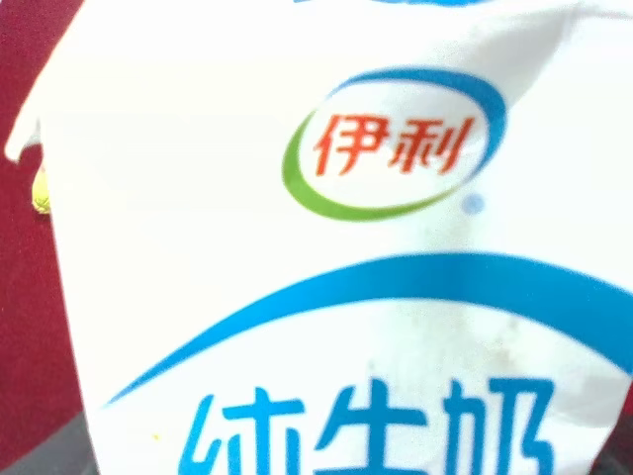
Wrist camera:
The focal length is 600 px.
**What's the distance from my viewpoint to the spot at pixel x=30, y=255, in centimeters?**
41.7 centimeters

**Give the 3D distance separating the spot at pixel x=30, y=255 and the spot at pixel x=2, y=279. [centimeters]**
2.5 centimeters

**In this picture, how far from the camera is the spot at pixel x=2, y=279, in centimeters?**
41.6 centimeters

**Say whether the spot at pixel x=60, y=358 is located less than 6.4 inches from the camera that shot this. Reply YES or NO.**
NO

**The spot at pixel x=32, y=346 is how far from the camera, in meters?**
0.398 meters

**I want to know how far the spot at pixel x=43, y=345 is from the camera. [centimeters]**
39.7 centimeters

